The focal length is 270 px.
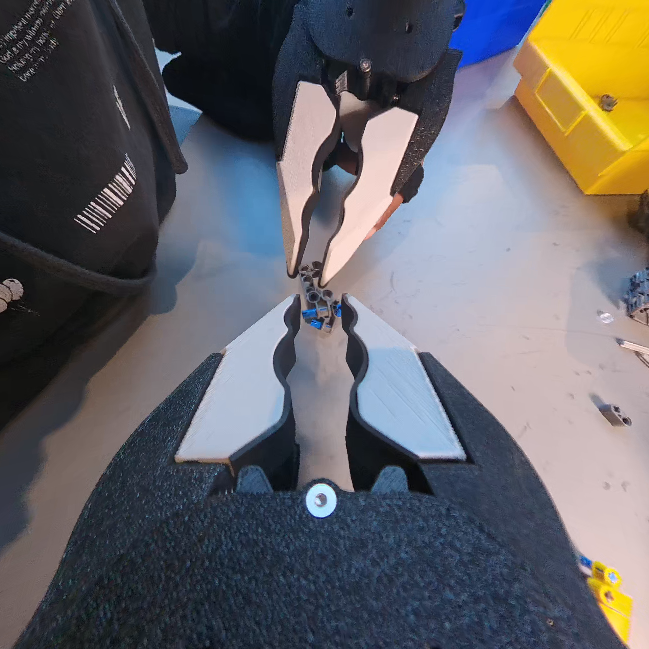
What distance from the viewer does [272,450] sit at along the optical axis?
0.070 meters

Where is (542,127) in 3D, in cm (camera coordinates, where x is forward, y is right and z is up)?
(32.0, 25.6, 23.1)

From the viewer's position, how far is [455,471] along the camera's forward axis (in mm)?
60

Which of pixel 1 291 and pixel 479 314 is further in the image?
pixel 479 314

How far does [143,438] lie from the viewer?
2.61 inches

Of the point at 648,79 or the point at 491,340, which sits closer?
the point at 491,340

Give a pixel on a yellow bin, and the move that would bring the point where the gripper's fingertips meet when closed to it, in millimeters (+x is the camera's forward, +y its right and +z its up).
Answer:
[579, 116], offset (112, 248, 188)

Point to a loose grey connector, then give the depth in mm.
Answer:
[614,417], 182 mm

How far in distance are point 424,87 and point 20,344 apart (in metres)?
0.245

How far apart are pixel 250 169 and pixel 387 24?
0.521 feet

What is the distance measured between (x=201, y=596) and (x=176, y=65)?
1.391ft

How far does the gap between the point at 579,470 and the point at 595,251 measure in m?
0.203

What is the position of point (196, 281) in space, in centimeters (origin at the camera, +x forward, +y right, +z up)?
(20.1, -9.4, 3.2)

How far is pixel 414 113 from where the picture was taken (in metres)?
0.142

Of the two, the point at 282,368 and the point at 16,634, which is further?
the point at 16,634

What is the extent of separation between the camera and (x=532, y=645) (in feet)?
0.121

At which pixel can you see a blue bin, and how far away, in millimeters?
(491, 35), 359 millimeters

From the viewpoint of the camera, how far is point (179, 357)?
0.581ft

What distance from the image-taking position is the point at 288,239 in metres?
0.165

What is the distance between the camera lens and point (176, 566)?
43 millimetres
